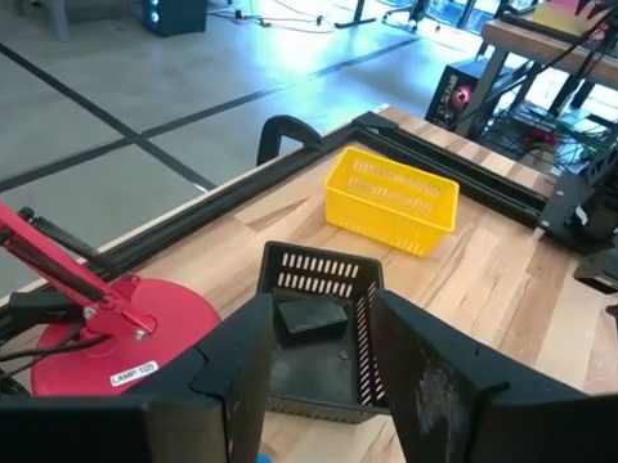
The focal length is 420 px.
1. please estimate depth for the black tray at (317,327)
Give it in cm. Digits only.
37.8
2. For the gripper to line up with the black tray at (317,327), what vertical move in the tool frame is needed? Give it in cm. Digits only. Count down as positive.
+15.2
